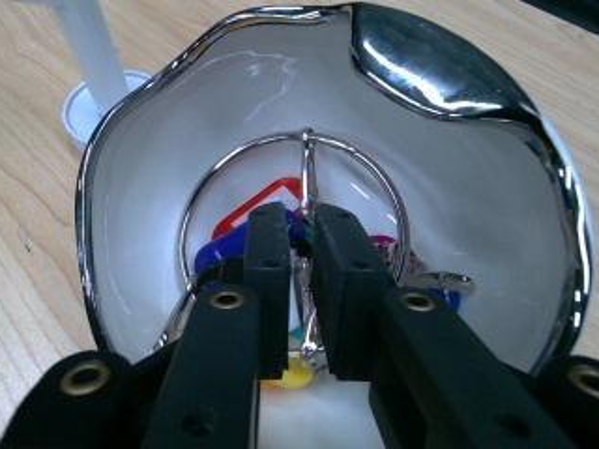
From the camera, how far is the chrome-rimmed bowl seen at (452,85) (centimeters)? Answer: ~8.9 centimeters.
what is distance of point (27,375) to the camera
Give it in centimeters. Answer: ~16.1 centimeters.
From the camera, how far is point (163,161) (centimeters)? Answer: ~13.9 centimeters.
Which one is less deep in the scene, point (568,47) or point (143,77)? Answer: Point (143,77).
